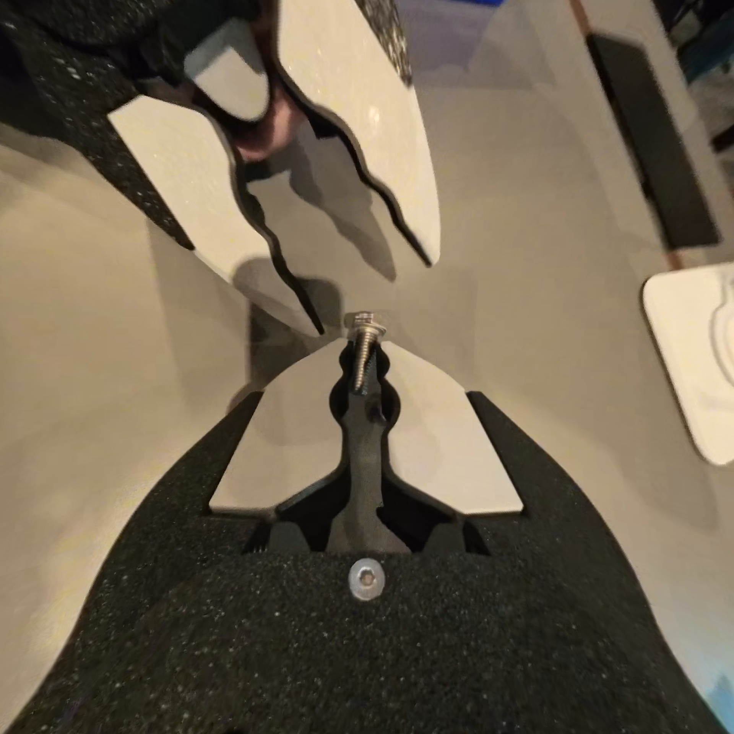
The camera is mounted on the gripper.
- From where the camera is, is the spot at pixel (242, 520) the more distant one compared to the spot at pixel (681, 319)?
- No.
- I'd like the distance from the camera to the spot at pixel (601, 378). No need to be exact.
- 9in.
- Which has the lower depth value, the spot at pixel (134, 361) or the spot at pixel (513, 211)?
- The spot at pixel (134, 361).
- From this vantage point, how far off is the spot at pixel (232, 172)? No need to be exact.
- 4in.
